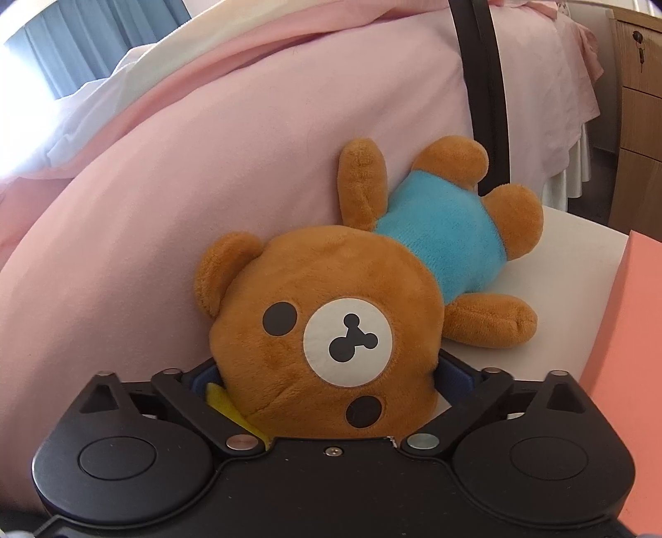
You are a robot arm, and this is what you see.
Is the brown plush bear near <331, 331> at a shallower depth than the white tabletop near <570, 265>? Yes
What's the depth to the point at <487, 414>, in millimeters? 67
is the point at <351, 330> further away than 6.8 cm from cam Yes
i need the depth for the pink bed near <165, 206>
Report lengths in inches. 4.9
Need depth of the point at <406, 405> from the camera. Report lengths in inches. 3.9
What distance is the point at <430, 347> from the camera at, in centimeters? 10.7
